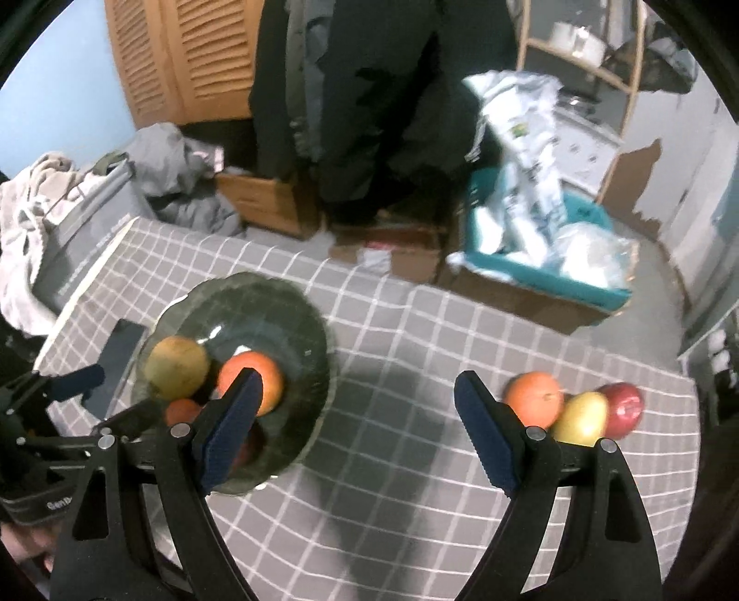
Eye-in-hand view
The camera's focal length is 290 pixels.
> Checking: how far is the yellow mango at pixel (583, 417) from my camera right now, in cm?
19.8
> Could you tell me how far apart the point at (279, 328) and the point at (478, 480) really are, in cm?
26.9
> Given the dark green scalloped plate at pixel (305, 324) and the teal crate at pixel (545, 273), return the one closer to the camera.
dark green scalloped plate
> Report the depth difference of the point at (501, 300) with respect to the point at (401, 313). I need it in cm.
16.0
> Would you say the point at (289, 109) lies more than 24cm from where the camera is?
yes
